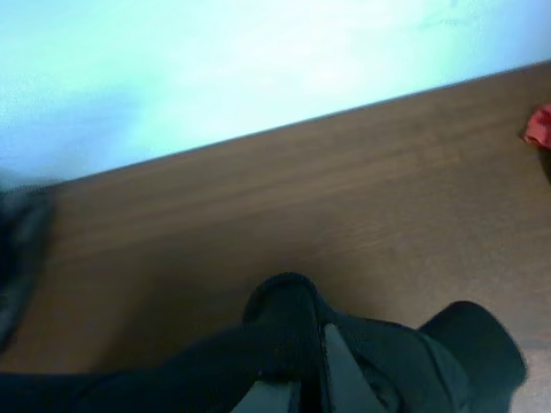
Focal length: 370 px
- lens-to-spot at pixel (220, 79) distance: 535 mm.
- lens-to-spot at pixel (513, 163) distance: 523 mm.
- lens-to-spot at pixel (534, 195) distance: 496 mm.
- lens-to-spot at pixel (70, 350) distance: 545 mm.
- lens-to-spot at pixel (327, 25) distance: 481 mm.
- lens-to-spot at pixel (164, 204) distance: 620 mm.
